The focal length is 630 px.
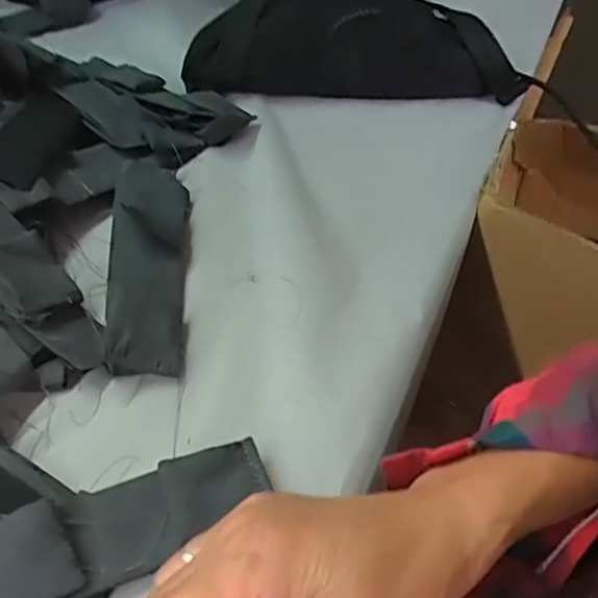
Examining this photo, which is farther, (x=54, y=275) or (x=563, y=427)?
(x=54, y=275)

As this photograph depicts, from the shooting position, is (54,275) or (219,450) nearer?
(219,450)

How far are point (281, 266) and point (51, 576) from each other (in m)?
0.24

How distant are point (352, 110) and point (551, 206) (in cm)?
54.2

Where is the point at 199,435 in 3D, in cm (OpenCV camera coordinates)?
(-5.6, 7.7, 35.6)

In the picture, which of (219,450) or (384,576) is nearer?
(384,576)

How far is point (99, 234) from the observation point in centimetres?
45.8

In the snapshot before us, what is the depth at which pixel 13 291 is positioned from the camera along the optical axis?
0.37m

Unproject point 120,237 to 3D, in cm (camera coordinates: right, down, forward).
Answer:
(-12.2, -4.2, 43.0)

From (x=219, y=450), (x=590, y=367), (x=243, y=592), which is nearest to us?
(x=243, y=592)

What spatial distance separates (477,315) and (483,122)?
18.6 centimetres

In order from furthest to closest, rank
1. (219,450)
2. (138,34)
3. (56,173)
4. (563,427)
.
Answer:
1. (138,34)
2. (56,173)
3. (219,450)
4. (563,427)

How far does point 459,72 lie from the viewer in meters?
0.55

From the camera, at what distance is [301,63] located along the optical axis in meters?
0.66

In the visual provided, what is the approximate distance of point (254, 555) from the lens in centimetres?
20.5

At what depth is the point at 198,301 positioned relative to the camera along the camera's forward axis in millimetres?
418

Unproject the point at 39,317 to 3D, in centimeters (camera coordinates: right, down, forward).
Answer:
(-15.5, 1.1, 37.6)

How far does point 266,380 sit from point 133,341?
0.269 ft

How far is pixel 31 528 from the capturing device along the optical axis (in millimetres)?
285

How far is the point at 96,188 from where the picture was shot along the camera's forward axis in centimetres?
47.2

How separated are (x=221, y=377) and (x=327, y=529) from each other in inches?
6.77

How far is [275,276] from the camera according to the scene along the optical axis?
0.43 metres

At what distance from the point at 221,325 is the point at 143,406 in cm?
7.0
